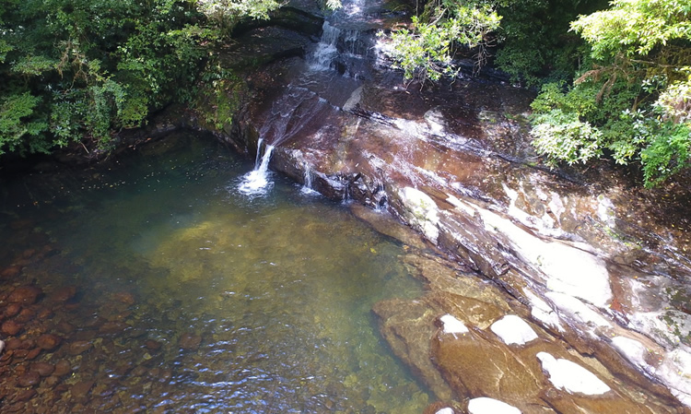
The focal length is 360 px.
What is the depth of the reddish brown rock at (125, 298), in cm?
659.6
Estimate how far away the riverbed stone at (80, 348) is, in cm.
576.6
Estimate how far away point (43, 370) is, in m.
5.43
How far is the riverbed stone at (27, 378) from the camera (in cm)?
528.5
